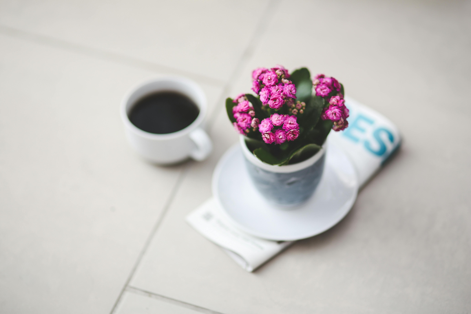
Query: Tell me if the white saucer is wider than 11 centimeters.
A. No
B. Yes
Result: B
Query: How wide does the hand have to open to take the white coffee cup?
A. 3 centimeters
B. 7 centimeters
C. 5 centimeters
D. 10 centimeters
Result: D
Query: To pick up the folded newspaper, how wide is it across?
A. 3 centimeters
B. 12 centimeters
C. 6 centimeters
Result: B
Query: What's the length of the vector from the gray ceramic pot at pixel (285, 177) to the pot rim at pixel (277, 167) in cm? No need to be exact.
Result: 2 centimeters
